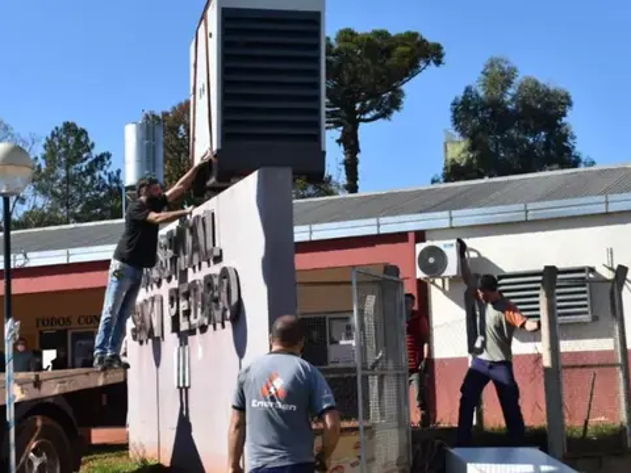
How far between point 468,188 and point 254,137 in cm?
1182

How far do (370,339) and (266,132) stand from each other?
1987mm

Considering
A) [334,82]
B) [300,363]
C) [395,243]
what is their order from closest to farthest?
[300,363] < [395,243] < [334,82]

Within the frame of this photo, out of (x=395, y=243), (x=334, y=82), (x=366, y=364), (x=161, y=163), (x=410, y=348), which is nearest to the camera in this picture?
(x=366, y=364)

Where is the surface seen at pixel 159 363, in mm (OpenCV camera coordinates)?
(-1761, 1434, 11818)

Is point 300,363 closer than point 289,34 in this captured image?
Yes

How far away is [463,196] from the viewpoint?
19253 millimetres

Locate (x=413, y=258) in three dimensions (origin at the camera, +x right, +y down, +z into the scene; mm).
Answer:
(1607, 356, 17158)

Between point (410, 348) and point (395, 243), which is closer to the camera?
point (410, 348)

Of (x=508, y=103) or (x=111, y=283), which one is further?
(x=508, y=103)

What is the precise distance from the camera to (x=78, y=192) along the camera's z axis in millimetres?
62232

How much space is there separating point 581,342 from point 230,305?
8596mm

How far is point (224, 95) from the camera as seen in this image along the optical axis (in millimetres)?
8890

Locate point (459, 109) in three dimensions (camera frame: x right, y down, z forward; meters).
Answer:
(6.51, -5.73, 47.26)

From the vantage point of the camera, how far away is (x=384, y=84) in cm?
4666

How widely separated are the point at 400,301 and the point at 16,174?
4627 mm

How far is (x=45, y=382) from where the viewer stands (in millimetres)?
9309

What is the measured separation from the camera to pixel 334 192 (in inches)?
1822

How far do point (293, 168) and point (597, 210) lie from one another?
8.35 meters

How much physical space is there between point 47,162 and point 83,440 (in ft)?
178

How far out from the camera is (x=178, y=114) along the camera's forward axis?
1924 inches

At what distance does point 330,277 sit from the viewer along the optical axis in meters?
19.9

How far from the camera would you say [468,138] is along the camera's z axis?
46.6 meters
